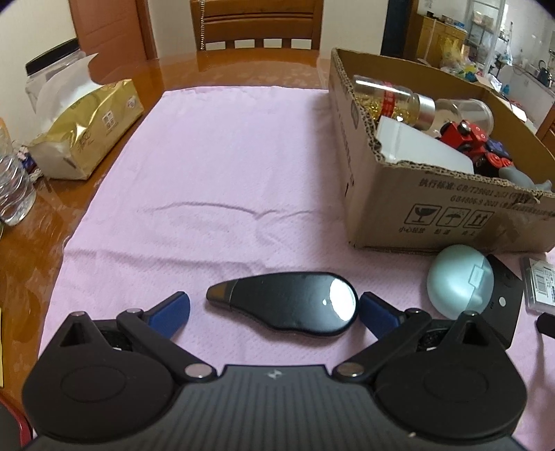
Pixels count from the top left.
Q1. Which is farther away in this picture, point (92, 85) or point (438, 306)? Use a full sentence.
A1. Between point (438, 306) and point (92, 85), the one that lies farther from the camera is point (92, 85).

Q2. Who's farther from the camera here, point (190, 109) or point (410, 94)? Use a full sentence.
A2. When point (190, 109) and point (410, 94) are compared by camera distance, the farther is point (190, 109).

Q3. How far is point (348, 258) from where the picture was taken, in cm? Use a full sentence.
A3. Point (348, 258) has a depth from the camera of 16.8 centimetres.

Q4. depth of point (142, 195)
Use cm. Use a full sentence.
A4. In this image, the depth of point (142, 195) is roughly 20.2 centimetres.

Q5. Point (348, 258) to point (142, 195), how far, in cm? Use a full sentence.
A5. The segment joining point (348, 258) and point (142, 195) has a length of 17.4 centimetres.

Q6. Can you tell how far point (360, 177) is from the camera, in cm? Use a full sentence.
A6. Measured from the camera, point (360, 177) is 13.9 centimetres away.

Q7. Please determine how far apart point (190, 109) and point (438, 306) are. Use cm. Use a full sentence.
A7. The straight-line distance between point (190, 109) and point (438, 306) is 32.8 centimetres.

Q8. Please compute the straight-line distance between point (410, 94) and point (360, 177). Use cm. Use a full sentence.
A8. The distance from point (410, 94) to point (360, 177) is 16.2 centimetres.

